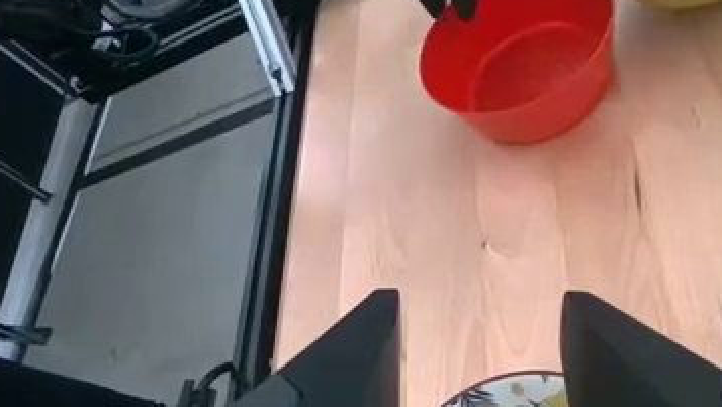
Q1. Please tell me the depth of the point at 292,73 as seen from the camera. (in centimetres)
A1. 59.9

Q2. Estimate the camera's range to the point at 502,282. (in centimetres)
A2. 35.9

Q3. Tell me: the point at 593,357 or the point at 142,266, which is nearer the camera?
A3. point at 593,357

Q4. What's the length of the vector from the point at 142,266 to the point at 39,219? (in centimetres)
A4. 93.3

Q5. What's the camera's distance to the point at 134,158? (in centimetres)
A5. 272.3

